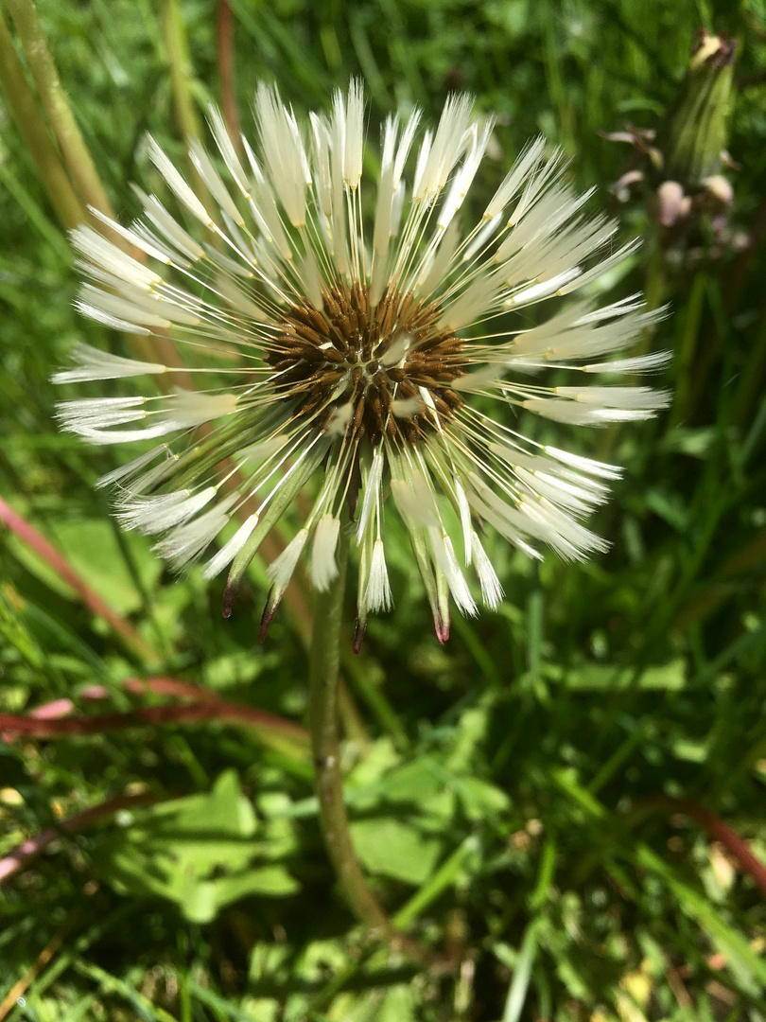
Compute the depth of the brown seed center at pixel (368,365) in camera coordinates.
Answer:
9.2 cm
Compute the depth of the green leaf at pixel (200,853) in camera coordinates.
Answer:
12.6 cm
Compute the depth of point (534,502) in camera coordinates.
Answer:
9.0 cm
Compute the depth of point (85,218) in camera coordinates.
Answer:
10.2 cm
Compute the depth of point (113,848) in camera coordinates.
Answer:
12.4 cm
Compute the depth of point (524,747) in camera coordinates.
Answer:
14.5 cm
